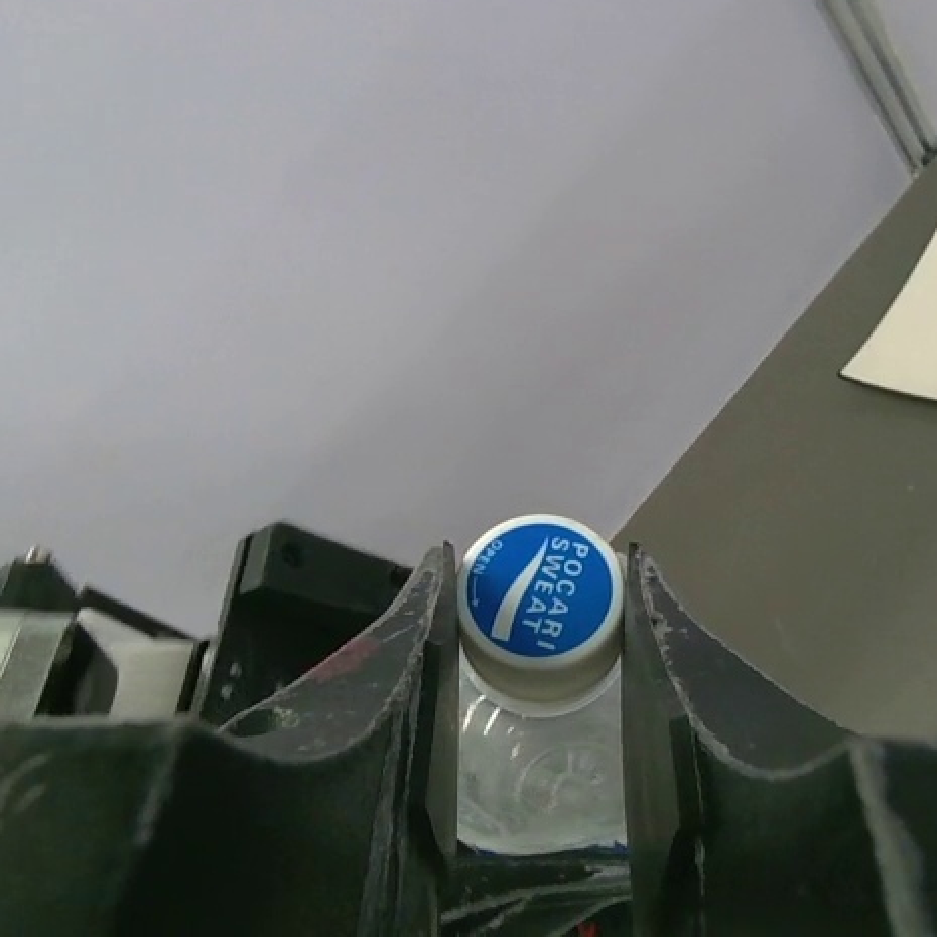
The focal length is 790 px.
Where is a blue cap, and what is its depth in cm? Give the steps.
Location: (539, 575)
Edge pixels: (541, 514), (541, 704)
Span in pixels = 704 - 514 = 190 px
True span ≈ 3.1 cm
Depth = focal length × true span / span in pixels = 790 × 3.1 / 190 = 12.9 cm
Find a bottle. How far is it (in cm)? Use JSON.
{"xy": [543, 790], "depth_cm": 15.0}
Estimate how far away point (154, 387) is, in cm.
64.0
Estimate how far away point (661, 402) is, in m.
0.86
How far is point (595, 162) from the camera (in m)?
0.73
